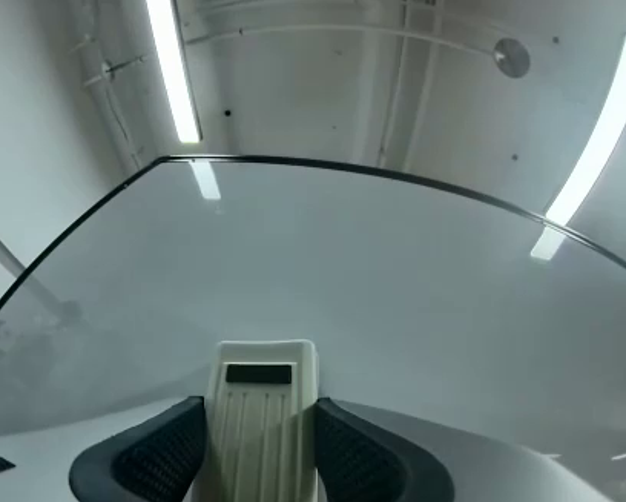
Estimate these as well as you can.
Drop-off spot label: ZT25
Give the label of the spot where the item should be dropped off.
ZT25
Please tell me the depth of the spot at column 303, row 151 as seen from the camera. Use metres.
2.09 metres
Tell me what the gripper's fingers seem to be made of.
rubber or flexible plastic
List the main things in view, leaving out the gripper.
pale ribbed object, glossy grey panel, ceiling lights, pipes
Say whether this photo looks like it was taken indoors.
Yes, it looks like it was taken indoors.
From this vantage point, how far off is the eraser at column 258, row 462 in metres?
0.07 metres
